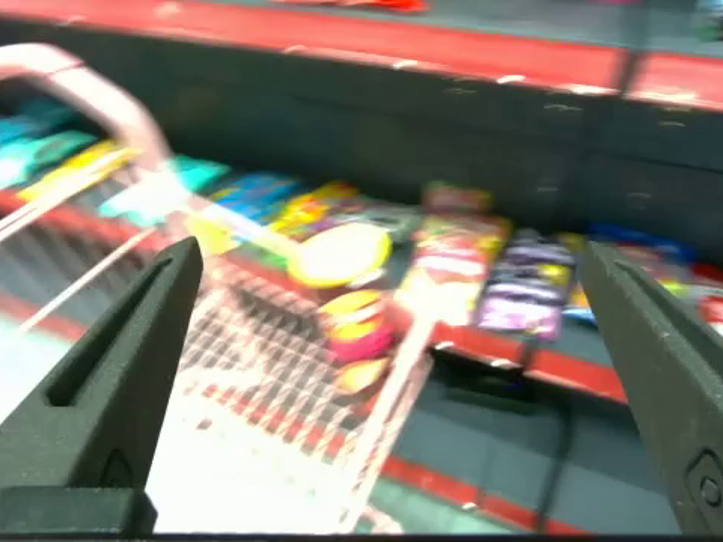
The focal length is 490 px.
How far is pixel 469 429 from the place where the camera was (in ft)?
3.40

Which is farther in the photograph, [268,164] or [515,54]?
[268,164]

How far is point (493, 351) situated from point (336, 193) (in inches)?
17.46

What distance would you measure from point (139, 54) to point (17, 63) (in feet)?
1.57

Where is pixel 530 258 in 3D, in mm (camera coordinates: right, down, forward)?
(288, -20, 834)

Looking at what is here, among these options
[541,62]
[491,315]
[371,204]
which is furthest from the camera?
[371,204]

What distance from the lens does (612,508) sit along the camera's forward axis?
0.94 m

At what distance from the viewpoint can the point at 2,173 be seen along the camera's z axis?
1.10 metres

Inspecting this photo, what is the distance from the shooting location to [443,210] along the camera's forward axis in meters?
0.96

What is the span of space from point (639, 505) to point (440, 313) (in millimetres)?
594

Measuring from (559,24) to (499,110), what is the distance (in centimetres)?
32.0

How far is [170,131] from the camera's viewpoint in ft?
3.68

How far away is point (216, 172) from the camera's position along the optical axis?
1031mm

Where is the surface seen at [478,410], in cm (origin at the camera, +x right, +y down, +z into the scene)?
(25.6, 30.5, 106.6)

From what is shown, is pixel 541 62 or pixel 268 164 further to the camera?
pixel 268 164

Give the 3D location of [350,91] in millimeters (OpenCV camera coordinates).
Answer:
(-19, -325, 899)

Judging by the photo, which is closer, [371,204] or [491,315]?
[491,315]

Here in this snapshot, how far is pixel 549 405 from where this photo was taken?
1.07m

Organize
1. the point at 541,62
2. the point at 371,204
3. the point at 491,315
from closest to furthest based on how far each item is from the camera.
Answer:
the point at 541,62 < the point at 491,315 < the point at 371,204

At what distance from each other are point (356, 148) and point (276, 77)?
0.20 meters

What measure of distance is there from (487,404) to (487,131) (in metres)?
0.57

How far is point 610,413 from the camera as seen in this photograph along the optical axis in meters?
1.05

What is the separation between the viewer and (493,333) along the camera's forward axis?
2.399 feet
